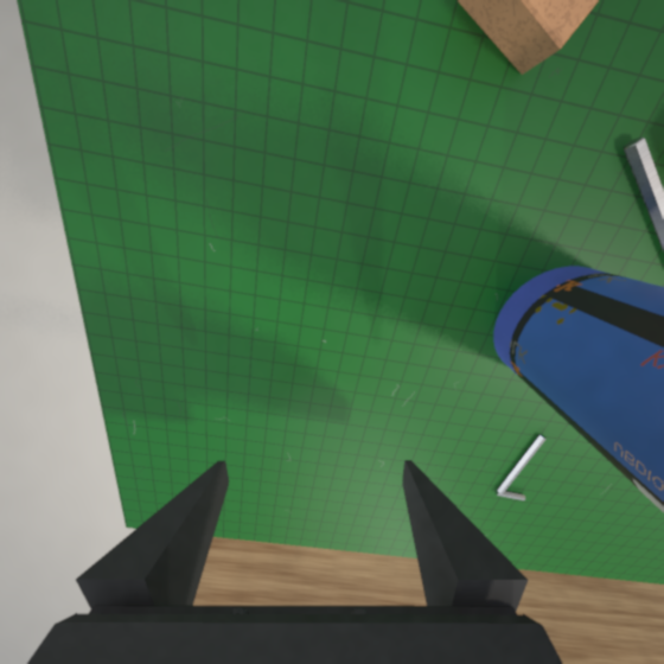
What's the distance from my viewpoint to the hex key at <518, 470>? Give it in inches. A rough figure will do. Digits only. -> 7
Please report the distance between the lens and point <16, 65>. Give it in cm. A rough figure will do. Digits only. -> 70
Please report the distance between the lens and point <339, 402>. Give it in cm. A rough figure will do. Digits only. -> 17
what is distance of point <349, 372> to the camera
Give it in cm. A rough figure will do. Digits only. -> 16
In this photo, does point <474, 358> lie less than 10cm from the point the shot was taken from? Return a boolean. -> False
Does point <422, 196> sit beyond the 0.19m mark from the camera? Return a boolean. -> False
